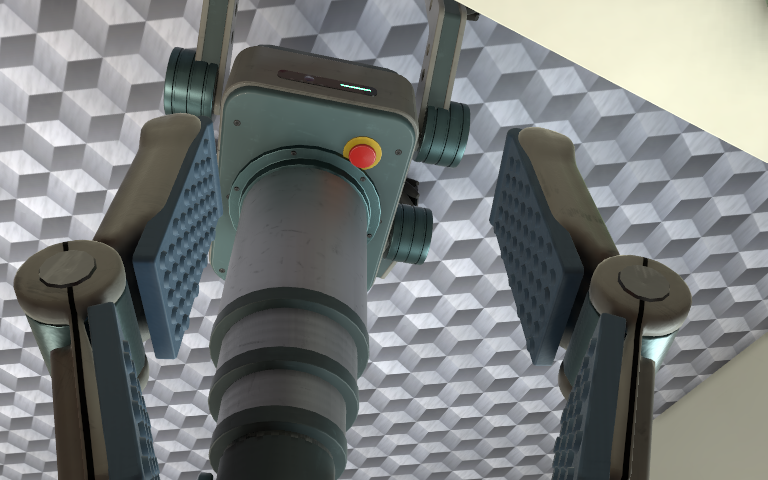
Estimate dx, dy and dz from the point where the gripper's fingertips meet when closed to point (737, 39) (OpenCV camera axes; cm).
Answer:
(19.1, -9.8, 21.6)

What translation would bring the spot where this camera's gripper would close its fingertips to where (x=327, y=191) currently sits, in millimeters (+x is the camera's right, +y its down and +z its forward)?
(-61, -49, 647)

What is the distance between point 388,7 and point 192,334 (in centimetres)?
92.5

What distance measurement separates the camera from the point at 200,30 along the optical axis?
2.705ft

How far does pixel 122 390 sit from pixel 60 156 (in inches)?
53.01

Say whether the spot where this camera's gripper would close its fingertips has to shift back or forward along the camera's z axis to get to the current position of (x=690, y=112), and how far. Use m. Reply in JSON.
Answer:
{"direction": "forward", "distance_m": 0.244}

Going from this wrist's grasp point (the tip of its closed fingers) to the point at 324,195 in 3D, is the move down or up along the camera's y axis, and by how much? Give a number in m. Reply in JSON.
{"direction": "up", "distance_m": 0.044}

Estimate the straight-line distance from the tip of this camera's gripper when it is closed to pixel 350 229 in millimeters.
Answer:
629

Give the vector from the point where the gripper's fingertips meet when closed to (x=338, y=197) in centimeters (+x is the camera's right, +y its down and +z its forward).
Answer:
(-4.9, -4.2, 65.1)

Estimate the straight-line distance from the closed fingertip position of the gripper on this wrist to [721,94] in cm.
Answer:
31.4

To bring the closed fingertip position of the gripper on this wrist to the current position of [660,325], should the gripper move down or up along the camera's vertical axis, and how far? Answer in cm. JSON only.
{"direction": "down", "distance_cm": 2.0}

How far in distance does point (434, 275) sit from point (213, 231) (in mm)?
1377

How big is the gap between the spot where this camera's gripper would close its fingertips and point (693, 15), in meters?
0.285

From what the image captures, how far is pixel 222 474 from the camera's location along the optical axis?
55.0 centimetres

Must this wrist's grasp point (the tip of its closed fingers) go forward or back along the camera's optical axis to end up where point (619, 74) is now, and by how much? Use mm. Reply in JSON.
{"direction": "forward", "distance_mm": 228}

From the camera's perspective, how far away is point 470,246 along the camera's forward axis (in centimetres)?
145.2

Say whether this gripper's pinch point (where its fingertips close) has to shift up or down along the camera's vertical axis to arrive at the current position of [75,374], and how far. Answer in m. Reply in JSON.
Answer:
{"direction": "down", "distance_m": 0.025}

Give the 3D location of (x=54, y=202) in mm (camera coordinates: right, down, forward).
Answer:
(-666, -76, 1352)

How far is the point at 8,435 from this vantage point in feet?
6.141

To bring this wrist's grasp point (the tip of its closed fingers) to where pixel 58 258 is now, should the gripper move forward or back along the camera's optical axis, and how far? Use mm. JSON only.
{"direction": "back", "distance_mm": 38}
